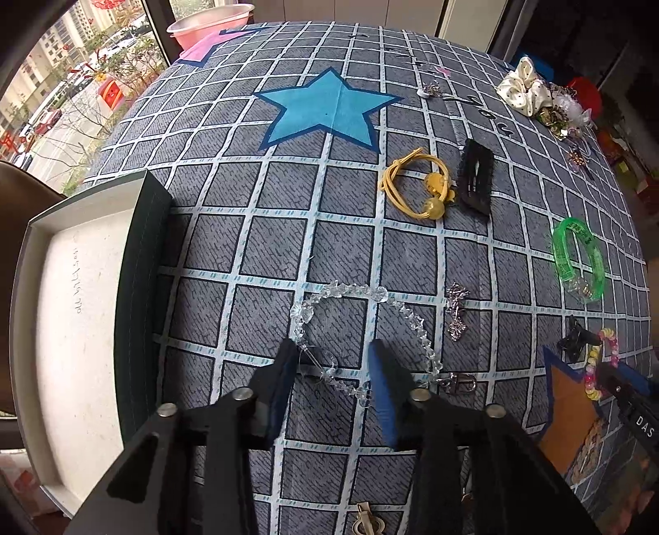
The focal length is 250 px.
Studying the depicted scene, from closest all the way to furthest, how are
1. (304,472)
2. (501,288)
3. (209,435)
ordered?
(209,435) → (304,472) → (501,288)

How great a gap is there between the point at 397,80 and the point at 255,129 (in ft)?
0.508

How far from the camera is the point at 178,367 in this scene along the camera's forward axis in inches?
4.80

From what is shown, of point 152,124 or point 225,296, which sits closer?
point 225,296

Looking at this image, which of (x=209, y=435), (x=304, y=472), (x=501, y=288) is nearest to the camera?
(x=209, y=435)

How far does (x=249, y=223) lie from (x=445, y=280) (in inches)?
4.78

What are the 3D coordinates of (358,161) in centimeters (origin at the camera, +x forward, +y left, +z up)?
(15.8, -1.8, 8.1)

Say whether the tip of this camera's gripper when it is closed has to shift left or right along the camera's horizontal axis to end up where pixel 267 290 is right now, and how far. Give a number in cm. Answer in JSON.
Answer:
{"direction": "left", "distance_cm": 3.5}

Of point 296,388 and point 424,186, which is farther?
point 424,186

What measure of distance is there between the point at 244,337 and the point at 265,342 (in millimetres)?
12

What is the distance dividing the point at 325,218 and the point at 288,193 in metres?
0.030

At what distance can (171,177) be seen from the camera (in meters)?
0.157

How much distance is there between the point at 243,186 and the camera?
153mm

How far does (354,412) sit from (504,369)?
0.096 meters

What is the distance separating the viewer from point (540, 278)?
141 mm

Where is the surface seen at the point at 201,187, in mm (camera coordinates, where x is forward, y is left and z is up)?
(152, 92, 66)

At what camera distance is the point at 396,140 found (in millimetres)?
166

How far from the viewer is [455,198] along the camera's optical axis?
15.3 centimetres

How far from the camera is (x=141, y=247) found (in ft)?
0.384

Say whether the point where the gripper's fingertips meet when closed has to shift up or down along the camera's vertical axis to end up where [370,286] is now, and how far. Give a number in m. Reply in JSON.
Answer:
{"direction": "up", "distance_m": 0.032}

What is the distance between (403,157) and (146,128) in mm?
255

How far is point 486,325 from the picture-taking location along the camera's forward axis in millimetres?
131

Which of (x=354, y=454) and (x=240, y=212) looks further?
(x=240, y=212)

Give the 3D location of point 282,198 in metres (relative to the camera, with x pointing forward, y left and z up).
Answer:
(0.150, 0.031, 0.051)

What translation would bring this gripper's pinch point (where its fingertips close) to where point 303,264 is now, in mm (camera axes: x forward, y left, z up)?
(8, 16, 44)

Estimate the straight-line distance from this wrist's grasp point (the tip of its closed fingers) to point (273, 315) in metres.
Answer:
0.035

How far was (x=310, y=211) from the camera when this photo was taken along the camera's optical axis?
14.7cm
